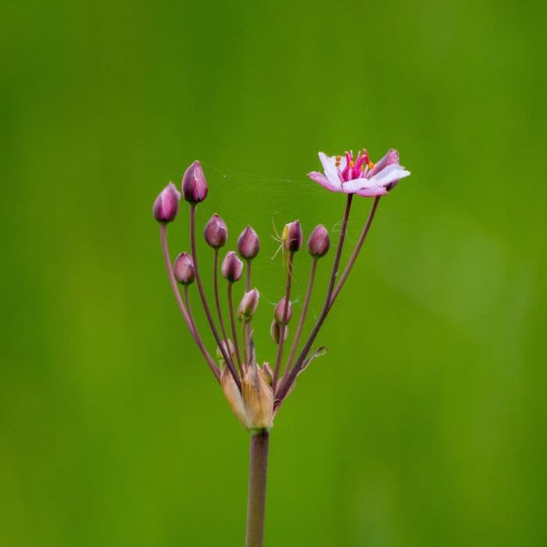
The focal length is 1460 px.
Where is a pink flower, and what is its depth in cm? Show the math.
Position in the image: (359, 173)
Edge pixels: (308, 173), (409, 173)
Size in the image = 409 - 308 = 101 px
True size ~ 2.6 cm
Depth = focal length * true size / size in the image = 1460 * 2.6 / 101 = 37.6 cm
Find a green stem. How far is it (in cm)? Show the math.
Position in the image: (256, 488)
Edge pixels: (253, 546), (262, 429)
Size in the image = sqrt((262 - 253)**2 + (546 - 429)**2) = 117 px
True size ~ 2.8 cm
Depth = focal length * true size / size in the image = 1460 * 2.8 / 117 = 34.9 cm
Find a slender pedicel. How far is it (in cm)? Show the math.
Position in the image: (323, 312)
Edge pixels: (277, 405), (352, 194)
Size in the image = sqrt((352 - 277)**2 + (405 - 194)**2) = 224 px
True size ~ 5.6 cm
Depth = focal length * true size / size in the image = 1460 * 5.6 / 224 = 36.5 cm
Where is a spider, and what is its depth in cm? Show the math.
Position in the image: (281, 245)
Edge pixels: (273, 219), (284, 276)
Size in the image = sqrt((284 - 273)**2 + (276 - 219)**2) = 58 px
True size ~ 1.5 cm
Depth = focal length * true size / size in the image = 1460 * 1.5 / 58 = 37.8 cm
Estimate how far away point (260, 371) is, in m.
0.370
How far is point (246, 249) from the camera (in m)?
0.379
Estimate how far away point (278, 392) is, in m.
0.372
